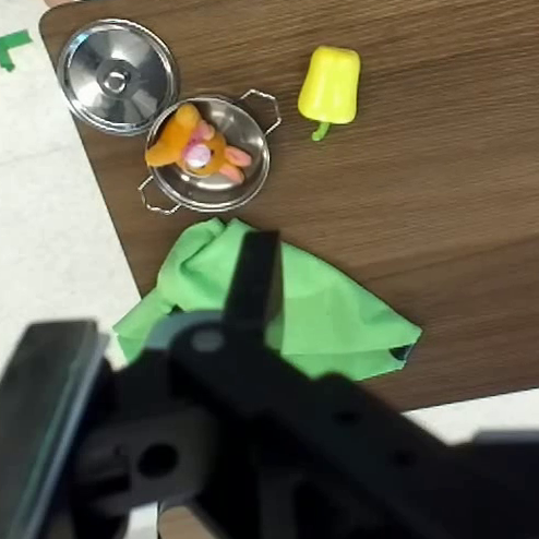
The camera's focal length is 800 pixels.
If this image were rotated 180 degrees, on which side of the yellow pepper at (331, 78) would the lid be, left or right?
Right
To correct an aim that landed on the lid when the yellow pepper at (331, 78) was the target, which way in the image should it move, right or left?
Right
